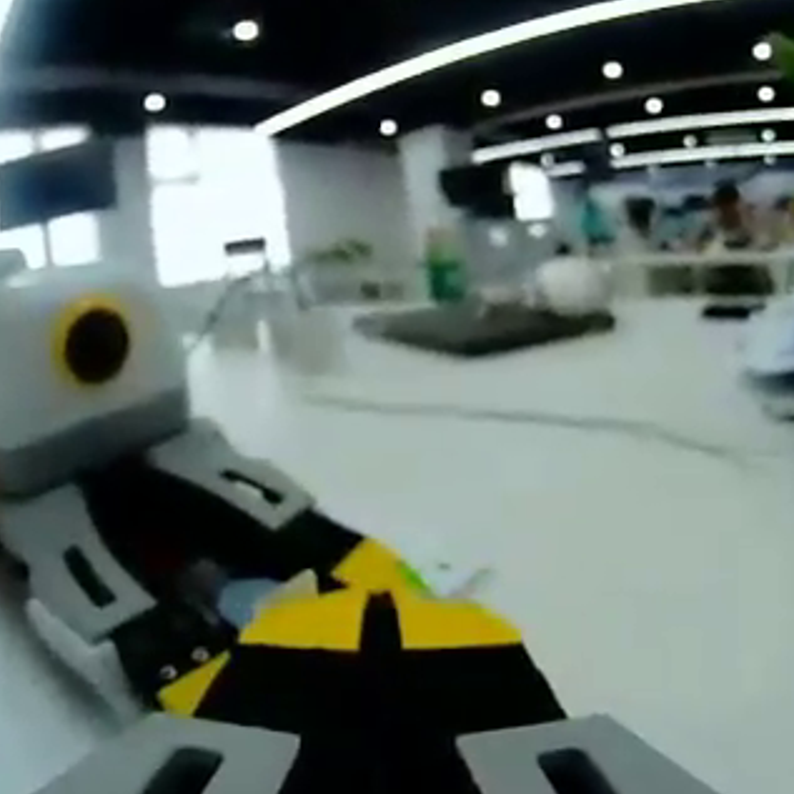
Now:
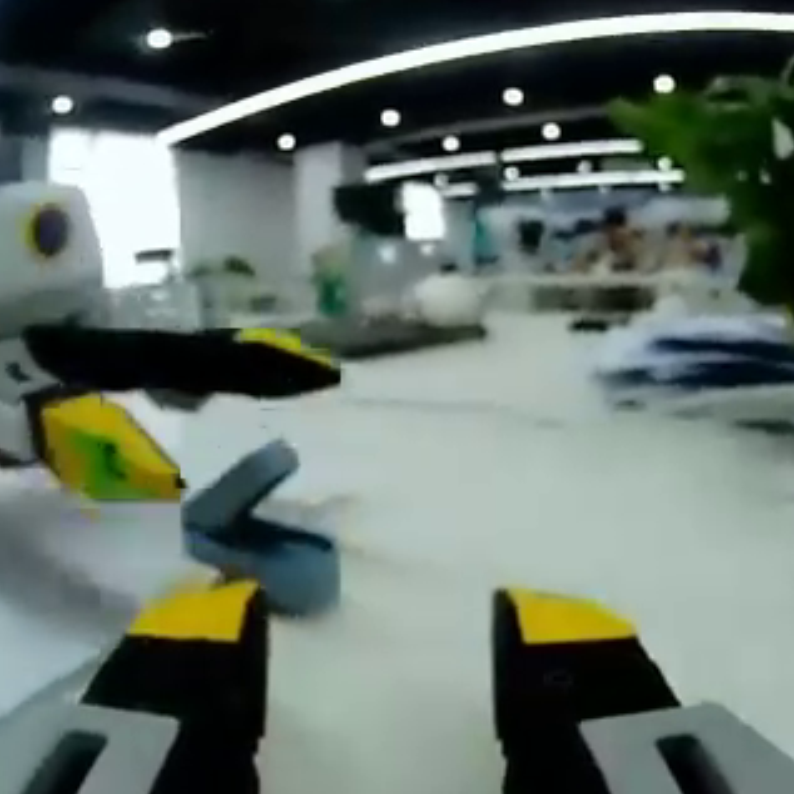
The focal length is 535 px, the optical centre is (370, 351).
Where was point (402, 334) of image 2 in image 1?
[524, 325]
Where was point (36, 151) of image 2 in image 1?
[131, 150]
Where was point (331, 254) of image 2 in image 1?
[442, 238]
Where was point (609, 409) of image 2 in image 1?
[772, 423]
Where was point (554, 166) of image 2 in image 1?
[660, 142]
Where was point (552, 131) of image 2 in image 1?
[655, 105]
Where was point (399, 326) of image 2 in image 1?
[521, 315]
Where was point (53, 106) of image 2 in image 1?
[146, 104]
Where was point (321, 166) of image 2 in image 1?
[425, 150]
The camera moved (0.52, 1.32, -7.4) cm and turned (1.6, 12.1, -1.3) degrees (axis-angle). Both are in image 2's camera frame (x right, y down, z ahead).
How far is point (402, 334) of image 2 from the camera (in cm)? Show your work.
Match in image 1: (524, 325)
Lens distortion: small
With the camera's turn undone = (524, 325) rotated by (-1.6, -12.1, 1.3) degrees = (407, 343)
Shift in y = 343 - 334 = 9 px, too small to triangulate
Estimated depth ≈ 70.3 cm
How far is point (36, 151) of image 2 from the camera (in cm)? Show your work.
Match in image 1: (131, 150)
Lens distortion: too large to triangulate
Estimated depth ≈ 387.1 cm
